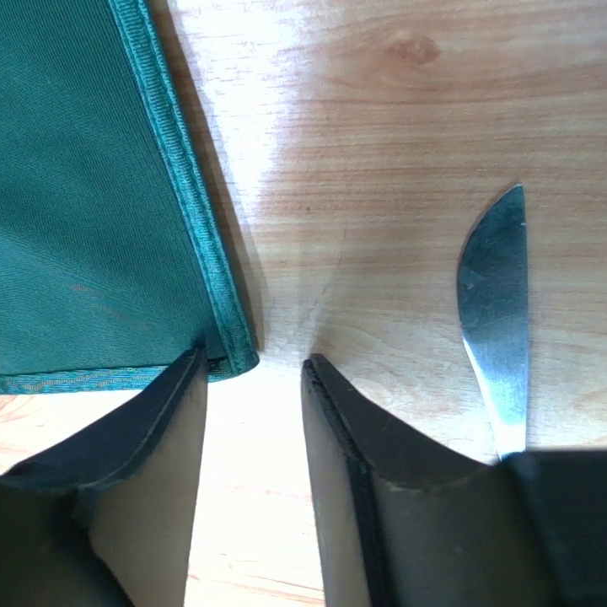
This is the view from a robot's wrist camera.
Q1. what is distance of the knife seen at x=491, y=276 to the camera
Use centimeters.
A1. 12.3 centimeters

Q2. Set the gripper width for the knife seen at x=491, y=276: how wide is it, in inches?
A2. 0.6 inches

